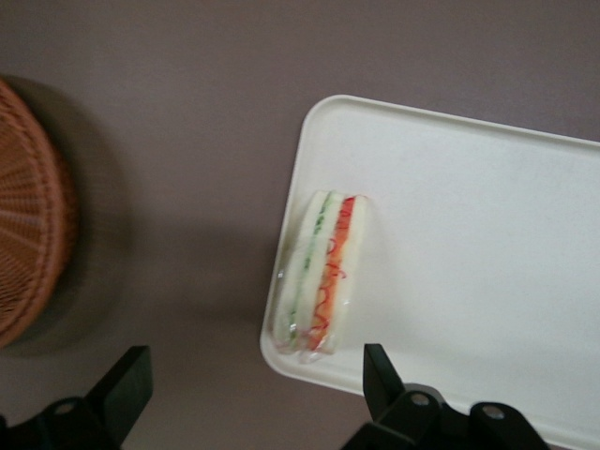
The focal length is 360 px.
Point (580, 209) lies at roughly 31.0 centimeters from the camera.
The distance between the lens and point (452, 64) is 30.9 centimeters.
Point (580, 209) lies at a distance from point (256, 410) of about 35.6 centimeters.
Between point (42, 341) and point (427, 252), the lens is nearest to point (427, 252).
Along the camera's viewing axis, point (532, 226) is 31.6 centimeters out.
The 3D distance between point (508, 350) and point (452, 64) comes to 26.0 centimeters.
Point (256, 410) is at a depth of 37.1 centimeters.
